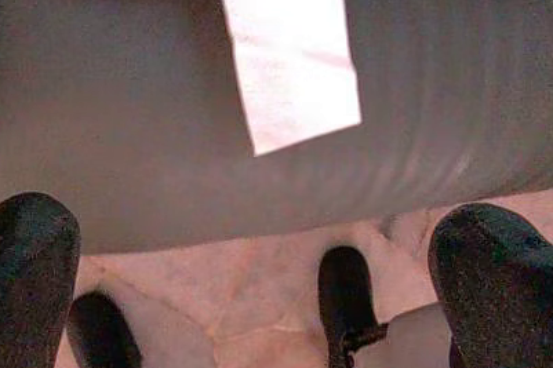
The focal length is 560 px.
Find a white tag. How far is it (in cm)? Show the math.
Position in the image: (286, 10)
Edge pixels: (234, 60), (347, 39)
Apparent span = sqrt((347 - 234)^2 + (60 - 39)^2) = 115 px
Physical span: about 4.3 cm
Depth = focal length * physical span / apparent span = 560 * 4.3 / 115 = 20.9 cm
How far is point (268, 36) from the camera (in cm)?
19.6
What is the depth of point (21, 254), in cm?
7.7
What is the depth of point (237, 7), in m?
0.193
